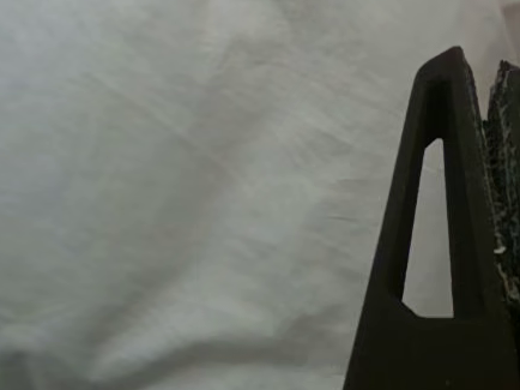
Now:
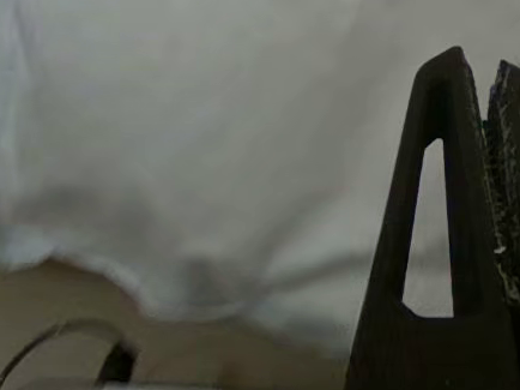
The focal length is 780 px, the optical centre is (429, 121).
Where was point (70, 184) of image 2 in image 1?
out of view
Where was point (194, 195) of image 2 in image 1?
[17, 270]
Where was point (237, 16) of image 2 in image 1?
[89, 63]
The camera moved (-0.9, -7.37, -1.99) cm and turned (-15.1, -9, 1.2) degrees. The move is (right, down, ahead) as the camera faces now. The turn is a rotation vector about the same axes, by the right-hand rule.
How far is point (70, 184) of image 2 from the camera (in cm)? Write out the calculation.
In image 1: out of view, so can't triangulate
Estimated depth ≈ 49.3 cm
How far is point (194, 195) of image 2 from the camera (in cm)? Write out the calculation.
In image 1: (17, 270)
Lens distortion: small
Corrected for the turn = (17, 270) rotated by (15.1, 9, -1.2) degrees = (169, 66)
Shift in y = 66 - 195 = -129 px
Pixels from centre = 66 - 121 = -55 px
Depth = (focal length × move down - pixels from centre × move ahead) / shift = (780 × (-7.37) - (-55) × (-1.99)) / (-129) = (-5748.6 - 109.45) / (-129) = -5858.05 / (-129) = 45.4 cm
